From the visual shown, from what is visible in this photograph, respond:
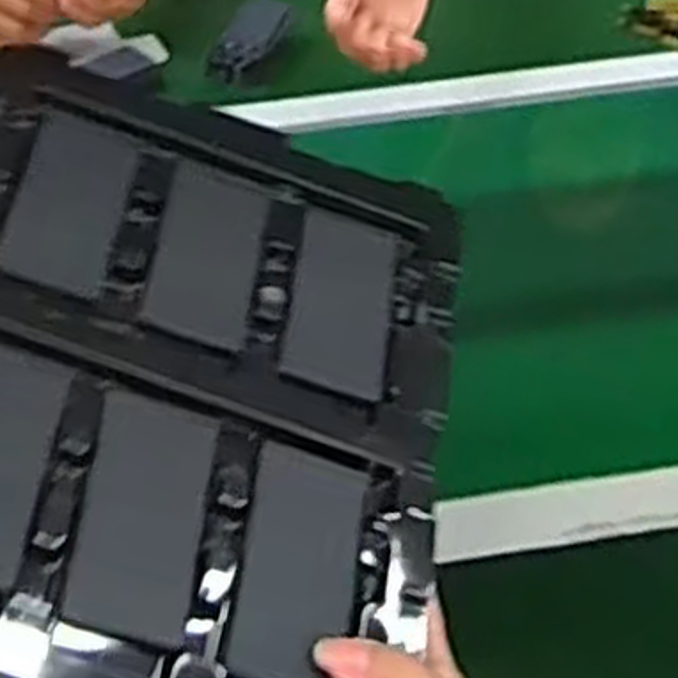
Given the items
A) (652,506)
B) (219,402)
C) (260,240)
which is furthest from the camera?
(652,506)

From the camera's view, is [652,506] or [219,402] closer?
[219,402]

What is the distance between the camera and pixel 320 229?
515 millimetres

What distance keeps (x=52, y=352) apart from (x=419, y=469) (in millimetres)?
149

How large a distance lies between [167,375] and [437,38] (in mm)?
718

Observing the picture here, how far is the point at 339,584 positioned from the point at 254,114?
0.634 metres

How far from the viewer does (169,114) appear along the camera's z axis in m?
0.515

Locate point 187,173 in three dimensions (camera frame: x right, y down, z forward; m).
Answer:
(-0.064, -0.070, 0.499)

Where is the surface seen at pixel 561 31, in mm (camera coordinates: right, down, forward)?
(202, -285, 1138)

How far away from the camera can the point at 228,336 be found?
1.534 feet

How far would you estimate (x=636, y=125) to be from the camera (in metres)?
1.060

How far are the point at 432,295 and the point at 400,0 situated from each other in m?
0.461

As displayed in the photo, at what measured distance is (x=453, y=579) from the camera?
0.782 meters

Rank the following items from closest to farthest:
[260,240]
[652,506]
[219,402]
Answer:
1. [219,402]
2. [260,240]
3. [652,506]

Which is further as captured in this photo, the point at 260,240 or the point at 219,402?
the point at 260,240

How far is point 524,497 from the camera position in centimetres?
71.0

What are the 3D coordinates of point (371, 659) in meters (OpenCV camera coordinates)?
(0.010, 0.107, 0.410)

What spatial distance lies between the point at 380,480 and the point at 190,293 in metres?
0.102

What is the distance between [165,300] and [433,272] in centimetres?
12.4

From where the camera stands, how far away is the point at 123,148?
0.492 metres

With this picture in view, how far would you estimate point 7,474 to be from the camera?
0.395 m

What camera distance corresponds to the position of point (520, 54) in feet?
3.618
